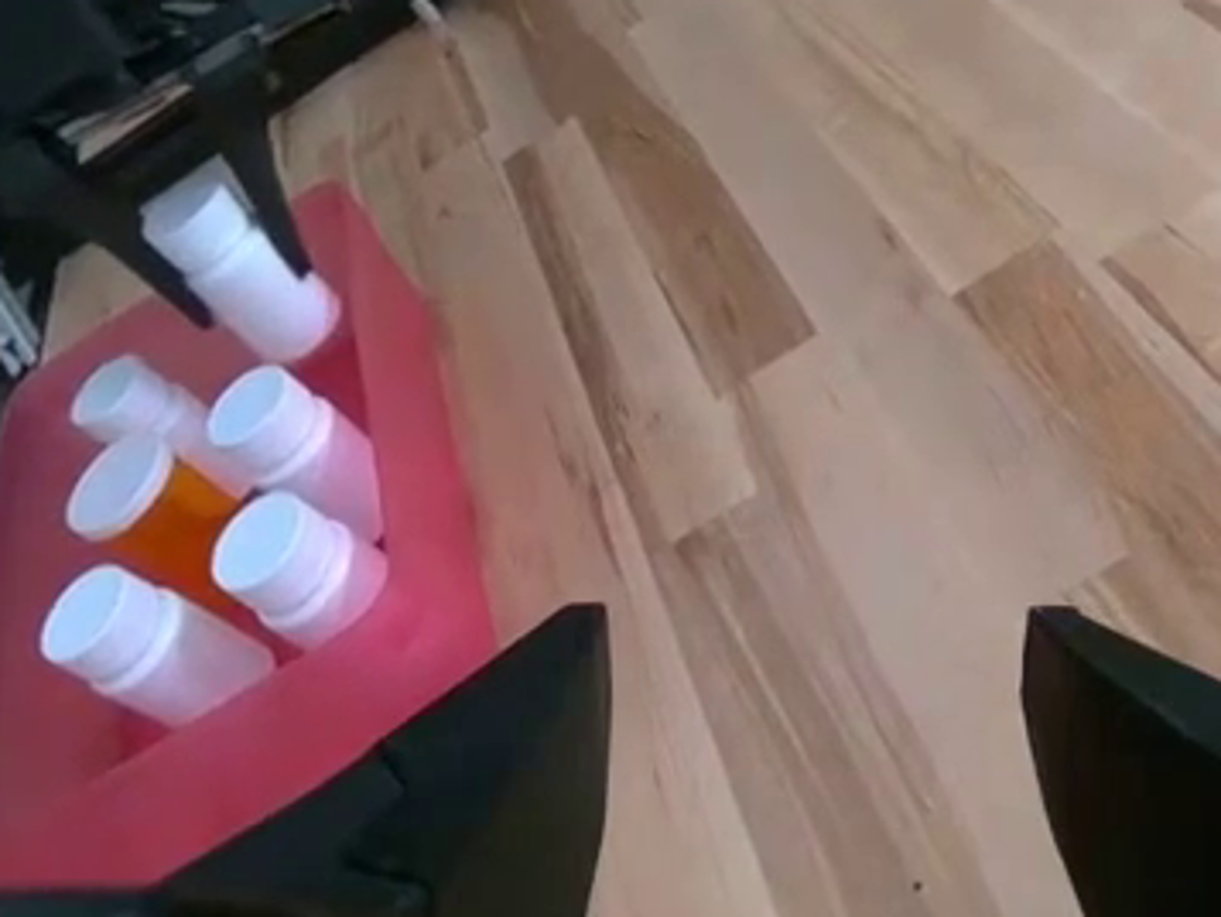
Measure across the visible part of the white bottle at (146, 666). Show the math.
Real size ≈ 3.9 cm
Edges: (126, 704), (183, 599)
Apparent size = √((183 − 126)² + (704 − 599)²) = 119 px
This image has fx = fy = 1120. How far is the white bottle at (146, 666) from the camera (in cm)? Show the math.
Distance = focal length × real size ÷ apparent size = 1120 × 3.9 ÷ 119 = 36.7 cm
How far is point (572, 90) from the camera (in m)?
0.576
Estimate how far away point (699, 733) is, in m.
0.325
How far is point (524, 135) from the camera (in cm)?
57.0
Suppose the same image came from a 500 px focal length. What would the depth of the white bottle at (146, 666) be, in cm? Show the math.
Distance = focal length × real size ÷ apparent size = 500 × 3.9 ÷ 119 = 16.4 cm
